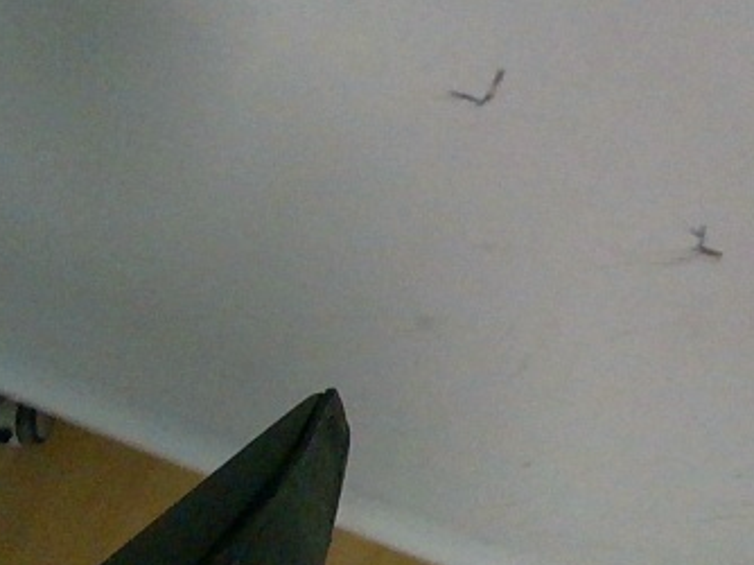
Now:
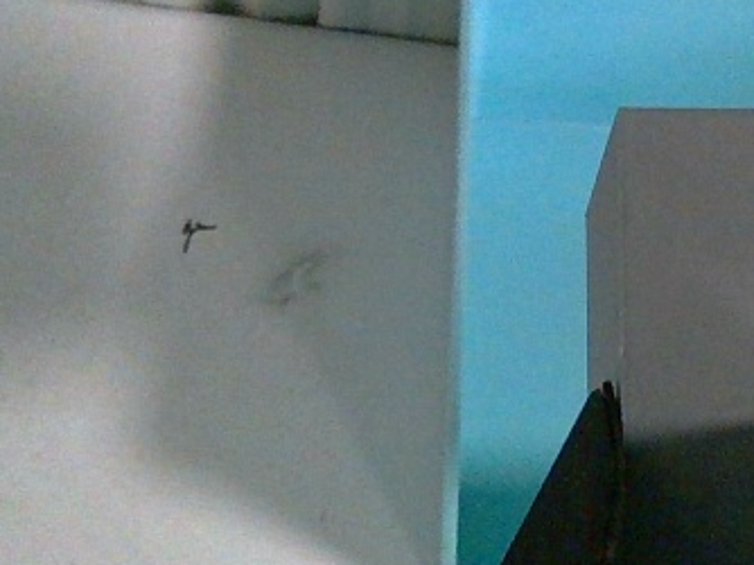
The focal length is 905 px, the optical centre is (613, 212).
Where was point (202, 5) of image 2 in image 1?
out of view
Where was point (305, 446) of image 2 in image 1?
out of view
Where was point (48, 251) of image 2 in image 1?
out of view
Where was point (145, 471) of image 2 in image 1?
out of view
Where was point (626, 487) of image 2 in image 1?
on the gripper
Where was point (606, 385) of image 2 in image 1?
on the gripper
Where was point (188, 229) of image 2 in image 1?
out of view
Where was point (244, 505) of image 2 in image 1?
out of view
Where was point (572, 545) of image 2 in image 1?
on the gripper
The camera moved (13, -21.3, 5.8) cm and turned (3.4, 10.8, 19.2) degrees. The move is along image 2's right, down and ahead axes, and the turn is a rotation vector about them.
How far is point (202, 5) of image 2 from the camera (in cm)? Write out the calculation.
Match in image 1: out of view, so can't triangulate
Depth by eye ≈ 41.7 cm
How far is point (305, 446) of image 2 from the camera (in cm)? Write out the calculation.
Match in image 1: out of view, so can't triangulate
Depth by eye ≈ 34.3 cm
